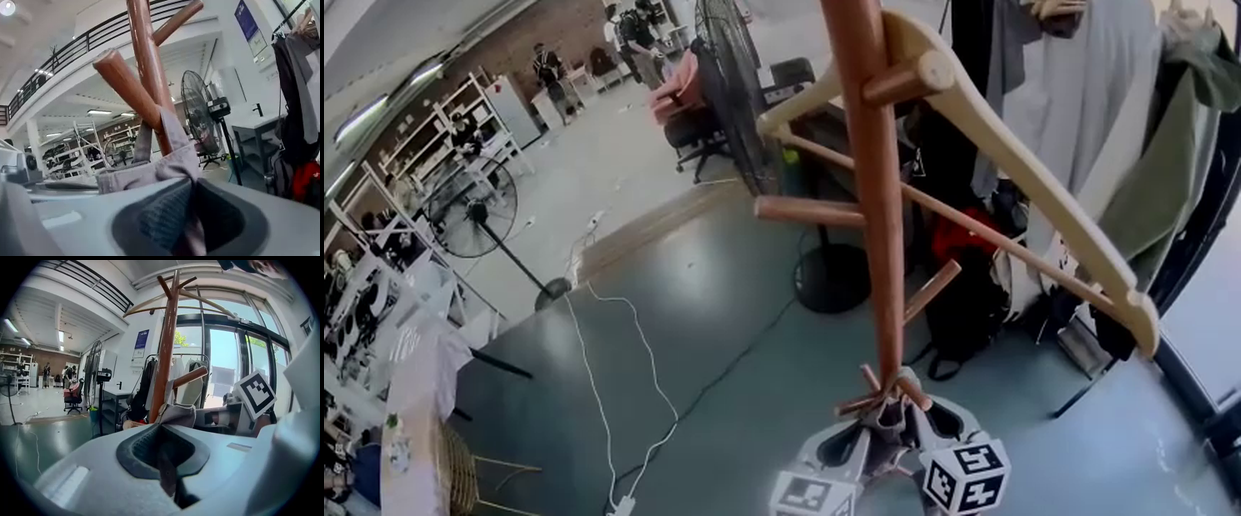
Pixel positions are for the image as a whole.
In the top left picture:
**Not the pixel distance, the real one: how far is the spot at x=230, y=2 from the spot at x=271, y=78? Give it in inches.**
45.5

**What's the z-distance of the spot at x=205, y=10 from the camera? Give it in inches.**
61.1

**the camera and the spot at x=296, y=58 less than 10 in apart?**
Nope

